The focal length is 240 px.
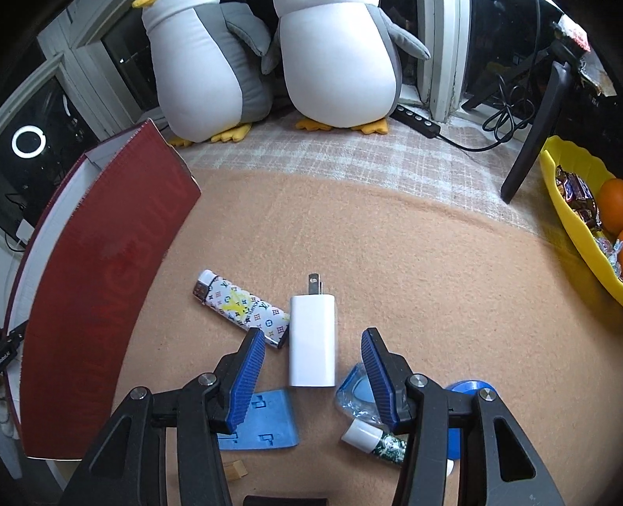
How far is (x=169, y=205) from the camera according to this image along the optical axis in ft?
0.635

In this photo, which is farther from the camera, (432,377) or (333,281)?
(333,281)

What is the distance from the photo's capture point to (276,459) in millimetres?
108

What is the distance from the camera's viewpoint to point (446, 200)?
180 mm

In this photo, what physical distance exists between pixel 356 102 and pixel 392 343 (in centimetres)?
21.6

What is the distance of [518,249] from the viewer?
146 mm

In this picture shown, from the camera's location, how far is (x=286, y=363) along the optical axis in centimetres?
14.0

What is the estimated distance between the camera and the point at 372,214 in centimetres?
18.4

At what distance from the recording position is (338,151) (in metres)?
0.230

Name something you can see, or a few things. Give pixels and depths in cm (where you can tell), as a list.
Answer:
- penguin toys (335, 62)
- tabletop (389, 242): 16.9 cm

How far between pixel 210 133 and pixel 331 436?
34.7 centimetres

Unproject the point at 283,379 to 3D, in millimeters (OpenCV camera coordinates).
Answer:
(-18, 78, 135)

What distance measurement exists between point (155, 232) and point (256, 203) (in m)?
0.096

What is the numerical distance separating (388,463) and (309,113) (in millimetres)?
316

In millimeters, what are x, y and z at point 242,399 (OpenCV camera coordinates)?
(-25, 53, 74)

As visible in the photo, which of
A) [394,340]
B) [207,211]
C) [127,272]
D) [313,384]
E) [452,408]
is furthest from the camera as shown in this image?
[207,211]

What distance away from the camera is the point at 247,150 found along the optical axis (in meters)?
0.260

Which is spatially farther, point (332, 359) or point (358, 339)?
point (358, 339)
